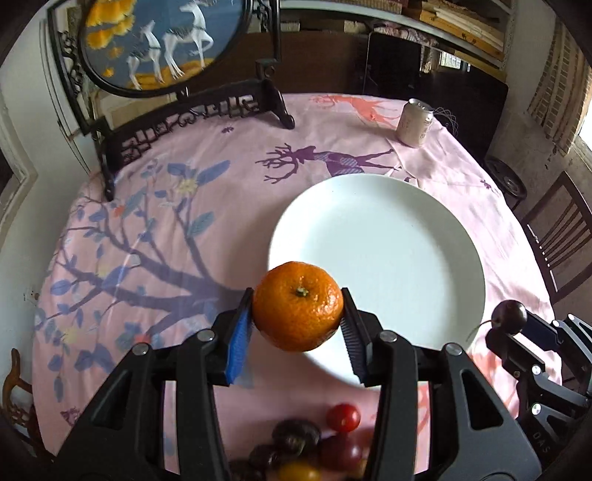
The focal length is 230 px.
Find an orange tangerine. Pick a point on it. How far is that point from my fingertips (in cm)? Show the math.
Where the fingertips would meet: at (295, 293), depth ≈ 13.1 cm
Orange tangerine: at (298, 316), depth ≈ 9.3 cm
Ahead = object depth − fingertip depth = 9.3 − 13.1 = -3.8 cm
Right of the fingertips ≈ 0.1 cm
Down from the fingertips ≈ 0.0 cm
Straight-line distance = √(ahead² + right² + down²) = √((-3.8)² + 0.1² + 0.0²) = 3.8 cm
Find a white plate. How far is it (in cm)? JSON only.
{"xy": [389, 237], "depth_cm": 26.3}
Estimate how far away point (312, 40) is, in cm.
74.3
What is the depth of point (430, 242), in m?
0.258
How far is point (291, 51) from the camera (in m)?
0.786
